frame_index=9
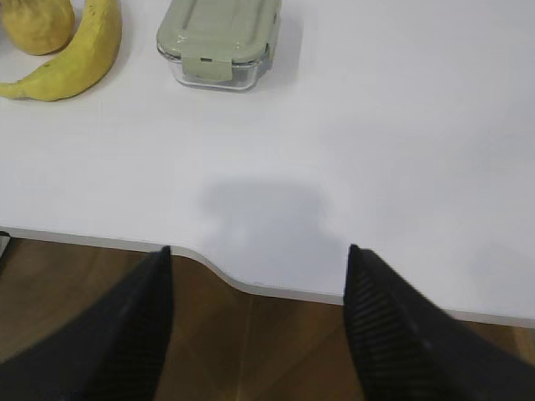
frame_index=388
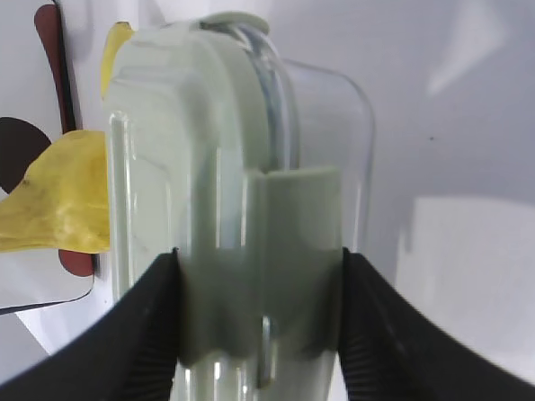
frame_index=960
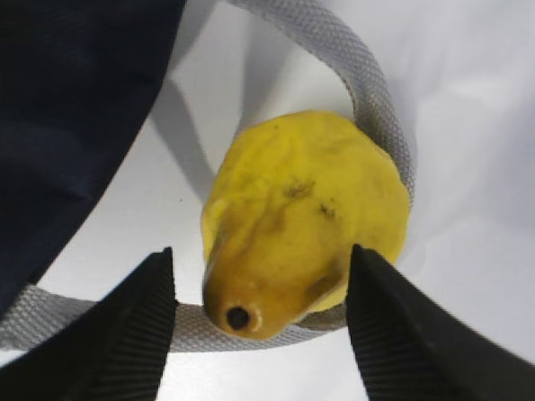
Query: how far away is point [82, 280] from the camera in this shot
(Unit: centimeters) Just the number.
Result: 20.4
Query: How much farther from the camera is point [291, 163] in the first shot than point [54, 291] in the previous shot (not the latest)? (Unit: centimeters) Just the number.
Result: 5.2
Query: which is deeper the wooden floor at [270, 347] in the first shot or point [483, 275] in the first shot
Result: wooden floor at [270, 347] in the first shot
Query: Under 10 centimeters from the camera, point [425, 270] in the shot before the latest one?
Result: no
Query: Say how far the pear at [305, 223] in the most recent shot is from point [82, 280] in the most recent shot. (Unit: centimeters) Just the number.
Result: 12.7
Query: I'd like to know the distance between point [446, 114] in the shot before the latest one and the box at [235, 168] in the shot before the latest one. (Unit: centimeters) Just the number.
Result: 7.6
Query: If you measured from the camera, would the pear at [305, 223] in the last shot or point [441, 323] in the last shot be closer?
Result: point [441, 323] in the last shot
